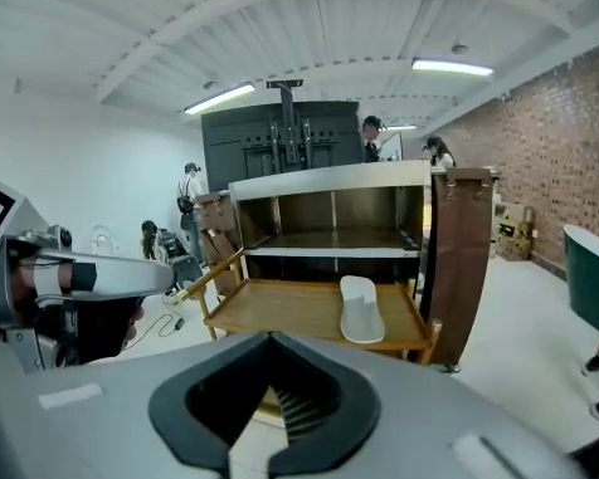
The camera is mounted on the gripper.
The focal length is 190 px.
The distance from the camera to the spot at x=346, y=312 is 52cm.
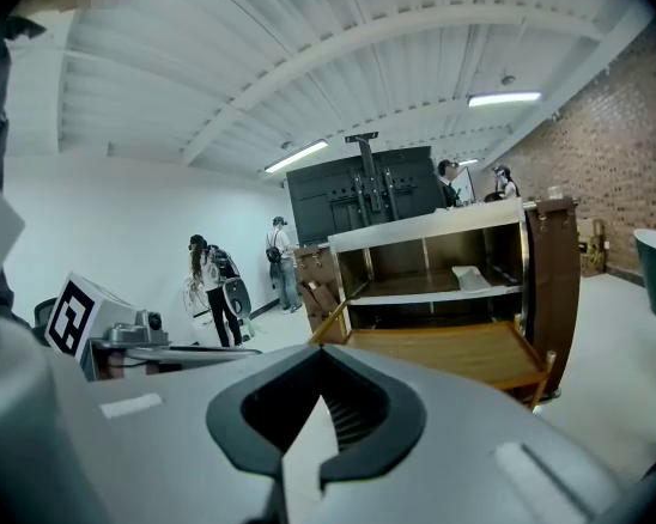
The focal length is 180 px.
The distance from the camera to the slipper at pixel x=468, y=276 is 64cm.
